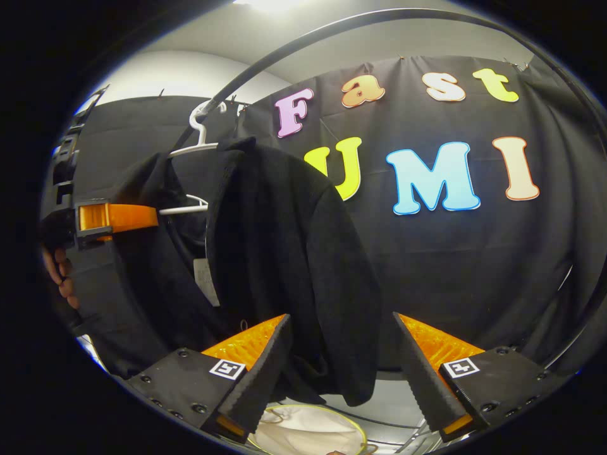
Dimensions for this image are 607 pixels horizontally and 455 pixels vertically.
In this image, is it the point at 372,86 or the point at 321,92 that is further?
the point at 321,92

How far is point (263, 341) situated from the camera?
0.329 feet

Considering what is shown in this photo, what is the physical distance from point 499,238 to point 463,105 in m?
0.63

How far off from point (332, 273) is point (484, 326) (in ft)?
2.80

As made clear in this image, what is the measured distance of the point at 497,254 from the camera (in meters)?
0.46

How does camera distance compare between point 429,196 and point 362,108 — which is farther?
point 362,108

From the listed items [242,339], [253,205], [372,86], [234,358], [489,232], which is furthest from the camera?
[372,86]

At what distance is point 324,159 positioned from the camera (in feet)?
2.89

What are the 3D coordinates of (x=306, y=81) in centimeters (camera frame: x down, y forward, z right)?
(-102.4, 93.6, -4.4)

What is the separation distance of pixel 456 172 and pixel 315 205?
621mm

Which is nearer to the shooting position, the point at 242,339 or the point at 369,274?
the point at 242,339

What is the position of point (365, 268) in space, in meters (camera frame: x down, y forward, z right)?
(0.069, 0.278, 0.089)

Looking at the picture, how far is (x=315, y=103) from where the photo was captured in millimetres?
907

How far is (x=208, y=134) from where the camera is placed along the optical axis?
3.484 ft

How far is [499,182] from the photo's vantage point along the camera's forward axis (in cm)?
44.0

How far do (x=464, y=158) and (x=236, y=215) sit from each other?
2.487 ft

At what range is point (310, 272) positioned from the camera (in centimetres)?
26.8

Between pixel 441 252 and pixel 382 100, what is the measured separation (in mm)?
788

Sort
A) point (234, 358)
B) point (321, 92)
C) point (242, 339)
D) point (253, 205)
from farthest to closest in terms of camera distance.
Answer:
1. point (321, 92)
2. point (253, 205)
3. point (242, 339)
4. point (234, 358)

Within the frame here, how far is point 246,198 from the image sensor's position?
241 millimetres

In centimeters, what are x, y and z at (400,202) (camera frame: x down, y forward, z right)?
(-10.9, 68.1, 35.6)

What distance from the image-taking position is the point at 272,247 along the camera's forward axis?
26.0cm

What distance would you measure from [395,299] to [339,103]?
1.08 m
